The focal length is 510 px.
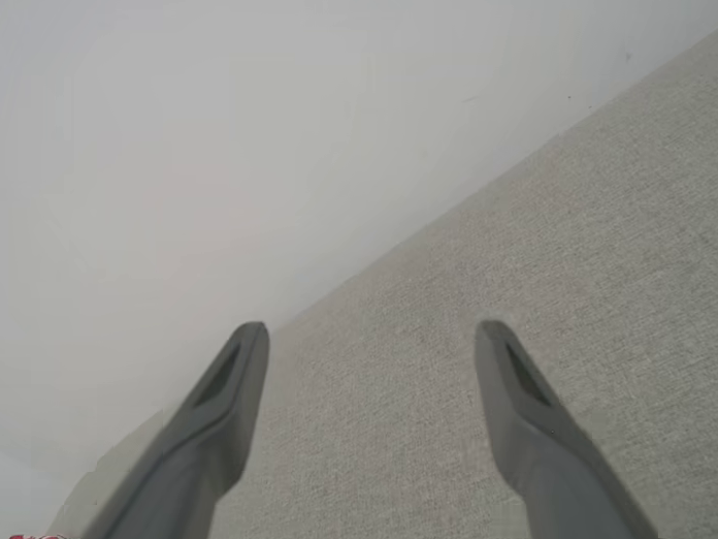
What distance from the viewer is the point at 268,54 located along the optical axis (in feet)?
1.736

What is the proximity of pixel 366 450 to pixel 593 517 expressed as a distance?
0.242m

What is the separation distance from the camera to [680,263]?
240 mm

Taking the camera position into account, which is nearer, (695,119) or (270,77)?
(695,119)

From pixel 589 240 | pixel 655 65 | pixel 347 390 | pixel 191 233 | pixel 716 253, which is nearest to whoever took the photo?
pixel 716 253

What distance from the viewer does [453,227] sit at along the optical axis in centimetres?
41.6

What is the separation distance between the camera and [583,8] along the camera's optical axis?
1.641 feet

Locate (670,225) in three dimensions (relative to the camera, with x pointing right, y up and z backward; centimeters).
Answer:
(15.9, 2.2, -25.9)

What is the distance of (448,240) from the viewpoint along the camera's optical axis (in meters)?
0.406

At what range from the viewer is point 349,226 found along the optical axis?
2.098ft

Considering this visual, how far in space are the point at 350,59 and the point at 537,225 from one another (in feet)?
0.995

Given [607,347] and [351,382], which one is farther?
[351,382]

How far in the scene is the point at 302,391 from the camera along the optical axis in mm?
395

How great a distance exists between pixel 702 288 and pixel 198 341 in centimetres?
65.5

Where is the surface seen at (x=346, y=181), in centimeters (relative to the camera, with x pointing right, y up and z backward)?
(-1.5, 10.5, -60.6)

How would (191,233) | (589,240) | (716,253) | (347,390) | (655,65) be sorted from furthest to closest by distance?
(191,233) → (655,65) → (347,390) → (589,240) → (716,253)

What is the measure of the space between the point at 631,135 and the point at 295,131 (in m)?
0.355

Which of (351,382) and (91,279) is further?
(91,279)

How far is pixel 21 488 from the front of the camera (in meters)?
0.967

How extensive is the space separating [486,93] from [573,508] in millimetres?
535

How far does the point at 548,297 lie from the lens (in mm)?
282

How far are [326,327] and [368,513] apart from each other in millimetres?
192

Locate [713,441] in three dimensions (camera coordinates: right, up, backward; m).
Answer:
(0.128, -0.062, -0.185)
